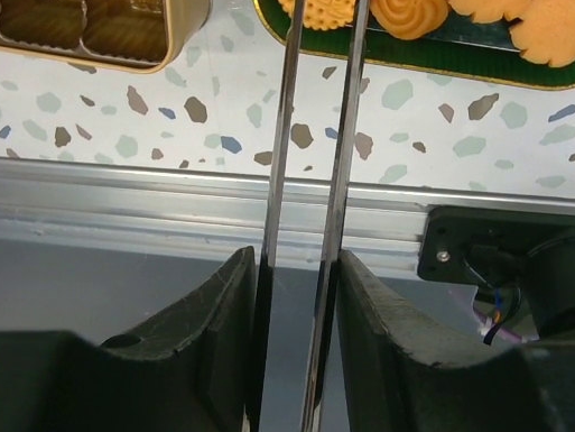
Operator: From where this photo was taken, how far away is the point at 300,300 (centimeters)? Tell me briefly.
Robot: About 39.6cm from the camera.
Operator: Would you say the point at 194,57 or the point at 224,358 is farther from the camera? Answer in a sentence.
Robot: The point at 194,57 is the more distant one.
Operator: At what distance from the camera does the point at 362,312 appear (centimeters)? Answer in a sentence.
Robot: The point at 362,312 sits about 9.0cm away.
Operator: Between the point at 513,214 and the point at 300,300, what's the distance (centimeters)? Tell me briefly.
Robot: Straight line: 19.0cm.
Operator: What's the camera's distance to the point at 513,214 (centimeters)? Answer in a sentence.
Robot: The camera is 29.7cm from the point at 513,214.
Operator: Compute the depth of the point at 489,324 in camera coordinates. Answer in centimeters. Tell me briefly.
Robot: 37.6cm or so.
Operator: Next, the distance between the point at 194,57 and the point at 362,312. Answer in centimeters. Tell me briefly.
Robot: Looks like 22.0cm.
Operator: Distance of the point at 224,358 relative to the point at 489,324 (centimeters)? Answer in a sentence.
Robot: I get 35.7cm.
